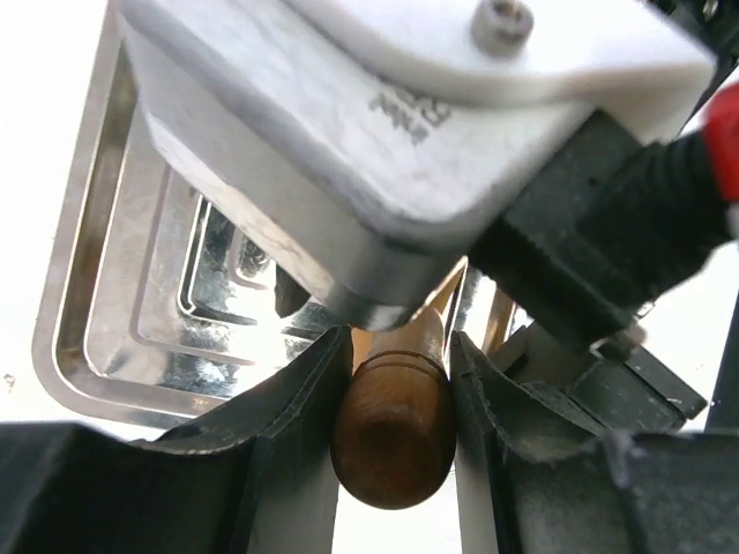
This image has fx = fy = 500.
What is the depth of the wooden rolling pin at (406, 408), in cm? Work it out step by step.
True size ≈ 2.6 cm
Endpoints: (337, 417), (451, 403)
Apparent size = √((451 - 337)² + (417 - 403)²) = 115 px
Distance from the camera = focal length × true size / apparent size = 500 × 2.6 / 115 = 11.3 cm
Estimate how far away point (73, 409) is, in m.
0.273
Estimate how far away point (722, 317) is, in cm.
33.2
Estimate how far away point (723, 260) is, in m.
0.329
